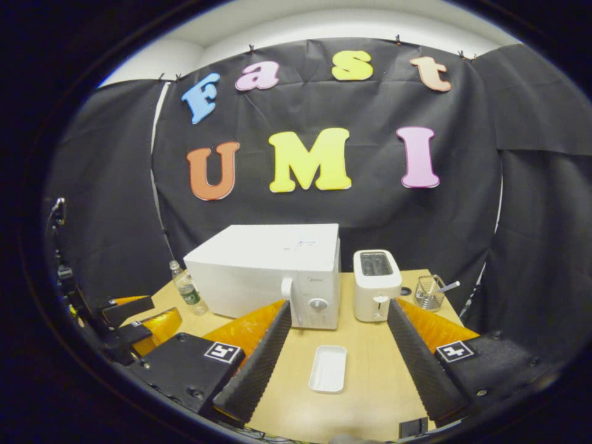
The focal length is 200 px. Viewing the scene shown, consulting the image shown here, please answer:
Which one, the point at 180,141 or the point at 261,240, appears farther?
the point at 180,141

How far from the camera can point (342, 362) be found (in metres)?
0.331

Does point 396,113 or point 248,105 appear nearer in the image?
point 396,113

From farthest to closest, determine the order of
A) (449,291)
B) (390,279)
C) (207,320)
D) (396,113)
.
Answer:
1. (449,291)
2. (396,113)
3. (207,320)
4. (390,279)

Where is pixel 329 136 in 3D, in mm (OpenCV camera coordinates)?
(131, -424, 775)

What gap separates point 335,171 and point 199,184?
706 millimetres

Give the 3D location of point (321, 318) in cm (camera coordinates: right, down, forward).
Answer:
(5.5, 27.8, 44.2)

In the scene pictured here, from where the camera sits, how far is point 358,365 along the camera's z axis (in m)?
0.324

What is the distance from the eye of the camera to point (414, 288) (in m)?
0.571

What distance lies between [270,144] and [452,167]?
2.698 ft

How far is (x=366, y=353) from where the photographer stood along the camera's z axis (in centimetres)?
35.6

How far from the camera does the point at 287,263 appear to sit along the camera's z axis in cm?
42.5

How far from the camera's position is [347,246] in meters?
0.848

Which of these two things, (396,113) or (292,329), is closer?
(292,329)

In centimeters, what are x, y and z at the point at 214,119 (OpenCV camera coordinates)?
(-45.6, -59.8, 83.9)

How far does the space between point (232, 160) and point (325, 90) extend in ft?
1.897

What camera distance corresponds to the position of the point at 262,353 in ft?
0.255

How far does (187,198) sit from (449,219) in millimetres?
1340

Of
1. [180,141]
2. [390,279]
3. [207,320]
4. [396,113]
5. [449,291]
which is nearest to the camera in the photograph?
[390,279]

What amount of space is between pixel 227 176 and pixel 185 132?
18.34 inches

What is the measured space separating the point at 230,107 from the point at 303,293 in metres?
0.990

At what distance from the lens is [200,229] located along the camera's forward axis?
101.1 cm

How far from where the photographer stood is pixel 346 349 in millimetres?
384
